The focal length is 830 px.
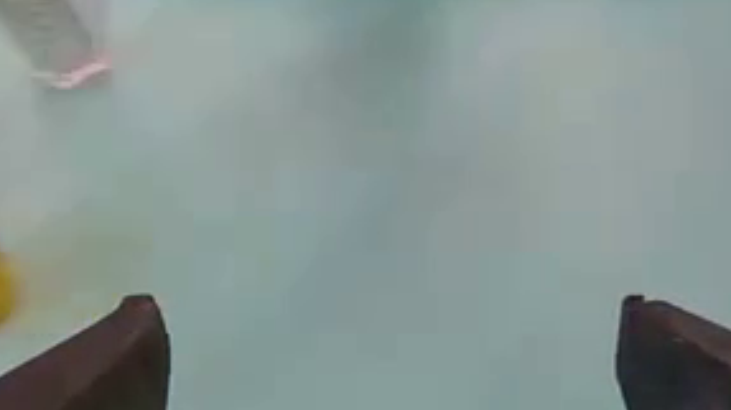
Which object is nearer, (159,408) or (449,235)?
(159,408)

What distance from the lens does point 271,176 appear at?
525mm

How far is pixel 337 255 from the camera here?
0.472m

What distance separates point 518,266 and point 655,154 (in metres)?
0.131

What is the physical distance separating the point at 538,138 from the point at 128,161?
0.269 m

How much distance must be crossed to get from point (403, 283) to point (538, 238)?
0.274ft

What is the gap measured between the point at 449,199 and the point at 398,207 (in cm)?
3.1

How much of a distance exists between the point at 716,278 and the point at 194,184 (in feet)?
1.013

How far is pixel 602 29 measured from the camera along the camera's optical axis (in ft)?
2.052

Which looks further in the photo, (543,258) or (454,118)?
(454,118)

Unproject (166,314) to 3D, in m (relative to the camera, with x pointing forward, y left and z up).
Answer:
(0.446, 0.109, -0.060)

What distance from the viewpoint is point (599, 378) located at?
404mm

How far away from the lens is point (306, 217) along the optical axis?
49.6 centimetres

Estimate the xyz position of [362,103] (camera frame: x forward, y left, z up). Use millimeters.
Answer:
(573, 3, 71)

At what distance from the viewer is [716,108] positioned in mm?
549

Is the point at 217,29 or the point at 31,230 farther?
the point at 217,29

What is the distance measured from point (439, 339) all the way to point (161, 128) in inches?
10.17

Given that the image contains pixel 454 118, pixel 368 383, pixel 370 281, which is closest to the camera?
pixel 368 383

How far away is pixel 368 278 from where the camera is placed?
18.01 inches

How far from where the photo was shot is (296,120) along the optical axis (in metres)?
0.563

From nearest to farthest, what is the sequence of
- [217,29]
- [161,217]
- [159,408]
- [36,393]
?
[36,393] < [159,408] < [161,217] < [217,29]

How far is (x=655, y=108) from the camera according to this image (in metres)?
0.553

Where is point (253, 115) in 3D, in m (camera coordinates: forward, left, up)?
(0.571, 0.079, 0.062)
